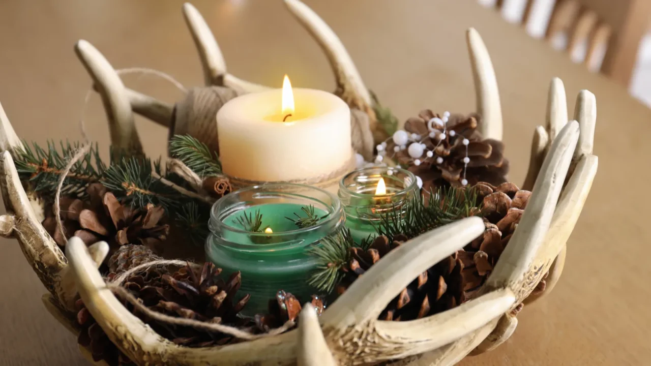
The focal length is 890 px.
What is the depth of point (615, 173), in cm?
78.0
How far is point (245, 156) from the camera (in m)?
0.544
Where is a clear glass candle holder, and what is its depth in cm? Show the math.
Pixel: (274, 246)
Opposite edges: (225, 277), (329, 192)
Size in pixels = √((329 − 225)² + (277 − 192)²) = 134 px
Actual size ≈ 7.0 cm
Depth = focal length × actual size / size in pixels = 890 × 7.0 / 134 = 46.5 cm
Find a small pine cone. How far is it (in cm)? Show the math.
Pixel: (452, 151)
Opposite edges: (391, 142), (507, 166)
Size in pixels = √((507 − 391)² + (166 − 142)²) = 118 px
Actual size ≈ 7.6 cm
Depth = focal length × actual size / size in pixels = 890 × 7.6 / 118 = 57.3 cm
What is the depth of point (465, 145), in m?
0.568
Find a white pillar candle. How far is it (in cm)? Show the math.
Pixel: (285, 139)
Opposite edges: (219, 139), (350, 131)
Size in pixels = √((350 − 219)² + (139 − 131)²) = 131 px
Actual size ≈ 8.0 cm
Depth = focal length × actual size / size in pixels = 890 × 8.0 / 131 = 54.4 cm
